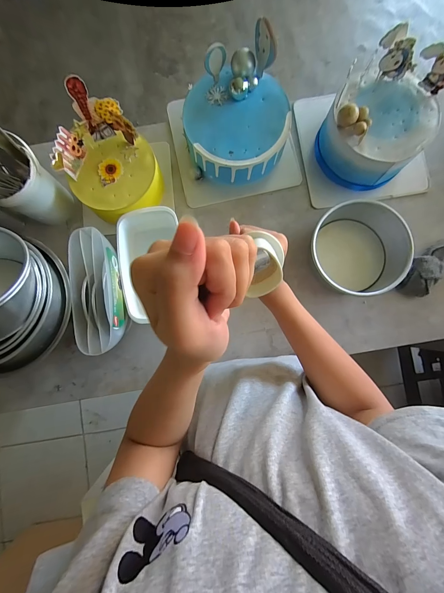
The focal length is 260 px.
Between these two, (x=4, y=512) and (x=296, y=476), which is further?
(x=4, y=512)

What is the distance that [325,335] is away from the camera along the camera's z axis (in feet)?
1.104

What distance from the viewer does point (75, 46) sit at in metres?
1.371

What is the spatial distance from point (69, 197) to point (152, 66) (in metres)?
1.309

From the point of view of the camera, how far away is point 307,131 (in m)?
0.613

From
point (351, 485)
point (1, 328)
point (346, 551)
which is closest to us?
point (346, 551)

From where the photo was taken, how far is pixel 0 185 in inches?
18.71

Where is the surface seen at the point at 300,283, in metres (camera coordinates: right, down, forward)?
(0.171, -0.029, 0.575)

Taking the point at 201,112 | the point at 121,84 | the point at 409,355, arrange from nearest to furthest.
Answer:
the point at 201,112
the point at 409,355
the point at 121,84

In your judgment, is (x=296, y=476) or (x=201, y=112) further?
(x=201, y=112)

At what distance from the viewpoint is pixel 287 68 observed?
1390 mm

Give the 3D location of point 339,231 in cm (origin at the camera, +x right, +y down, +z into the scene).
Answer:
(25.5, -14.2, 57.6)

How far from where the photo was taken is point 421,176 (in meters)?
0.591

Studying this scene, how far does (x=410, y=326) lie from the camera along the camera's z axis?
0.560m

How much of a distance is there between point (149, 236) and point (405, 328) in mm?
587

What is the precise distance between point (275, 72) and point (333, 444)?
1681mm

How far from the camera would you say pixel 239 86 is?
51.5cm

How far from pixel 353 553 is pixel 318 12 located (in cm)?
215.9

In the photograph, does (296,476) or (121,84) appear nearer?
(296,476)

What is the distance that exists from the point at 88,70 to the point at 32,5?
2.352ft

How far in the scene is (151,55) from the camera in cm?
141.1

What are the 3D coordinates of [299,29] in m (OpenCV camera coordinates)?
(0.419, -1.438, 1.426)

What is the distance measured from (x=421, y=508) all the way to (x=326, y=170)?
1.985ft
